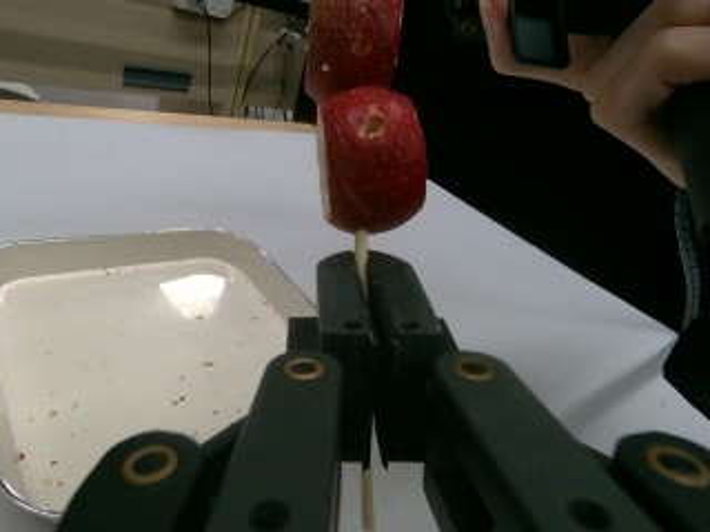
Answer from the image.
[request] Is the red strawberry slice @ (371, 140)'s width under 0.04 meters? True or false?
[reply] True.
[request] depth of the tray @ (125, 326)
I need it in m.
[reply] 0.227 meters.
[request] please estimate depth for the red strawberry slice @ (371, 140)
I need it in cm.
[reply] 8.7 centimeters.
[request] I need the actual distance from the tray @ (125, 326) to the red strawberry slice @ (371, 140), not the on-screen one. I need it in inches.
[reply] 7.0 inches.
